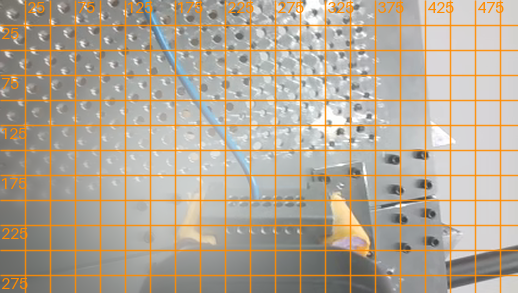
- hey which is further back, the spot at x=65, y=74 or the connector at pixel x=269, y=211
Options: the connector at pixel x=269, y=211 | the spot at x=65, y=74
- the spot at x=65, y=74
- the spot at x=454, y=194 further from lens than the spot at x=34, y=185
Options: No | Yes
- Yes
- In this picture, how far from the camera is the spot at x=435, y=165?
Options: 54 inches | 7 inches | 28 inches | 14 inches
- 14 inches
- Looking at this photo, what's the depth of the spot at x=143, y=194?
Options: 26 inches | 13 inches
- 13 inches
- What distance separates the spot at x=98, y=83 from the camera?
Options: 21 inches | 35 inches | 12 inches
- 12 inches
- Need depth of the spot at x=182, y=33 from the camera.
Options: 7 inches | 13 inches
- 13 inches
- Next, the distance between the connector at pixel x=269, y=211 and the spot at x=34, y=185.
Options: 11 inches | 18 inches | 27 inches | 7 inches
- 11 inches
